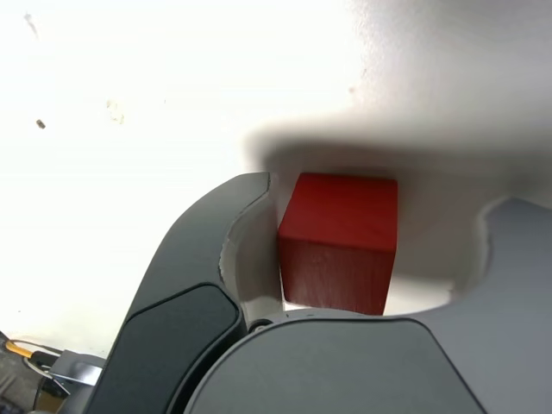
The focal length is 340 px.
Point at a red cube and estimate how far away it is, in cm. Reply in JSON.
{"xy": [338, 228], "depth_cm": 11.5}
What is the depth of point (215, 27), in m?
0.115
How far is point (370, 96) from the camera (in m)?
0.116
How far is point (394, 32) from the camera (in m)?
0.101
